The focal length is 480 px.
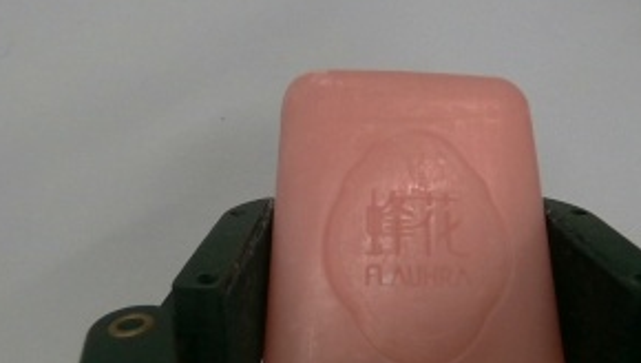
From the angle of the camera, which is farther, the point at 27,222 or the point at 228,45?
the point at 228,45

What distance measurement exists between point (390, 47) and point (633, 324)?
0.139 meters

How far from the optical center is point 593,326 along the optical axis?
73 millimetres

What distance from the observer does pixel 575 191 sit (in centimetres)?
15.8

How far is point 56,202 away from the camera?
0.153m

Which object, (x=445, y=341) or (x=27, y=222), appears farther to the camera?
(x=27, y=222)

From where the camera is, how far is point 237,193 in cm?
15.5

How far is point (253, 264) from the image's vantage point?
0.261 ft

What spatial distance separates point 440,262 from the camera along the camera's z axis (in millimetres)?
79

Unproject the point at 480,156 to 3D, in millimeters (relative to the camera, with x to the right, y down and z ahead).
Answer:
(29, -5, 86)

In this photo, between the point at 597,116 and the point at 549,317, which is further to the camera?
the point at 597,116

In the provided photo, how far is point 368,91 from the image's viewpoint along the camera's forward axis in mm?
91

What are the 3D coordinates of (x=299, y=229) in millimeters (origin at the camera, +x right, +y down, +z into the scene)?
(-3, 8, 83)

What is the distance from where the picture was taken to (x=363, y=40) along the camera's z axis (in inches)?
7.23

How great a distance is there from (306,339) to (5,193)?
0.124 m

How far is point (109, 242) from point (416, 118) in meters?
0.105

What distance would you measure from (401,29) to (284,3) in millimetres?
46

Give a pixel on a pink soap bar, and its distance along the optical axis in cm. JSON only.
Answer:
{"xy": [414, 273], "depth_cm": 7.8}
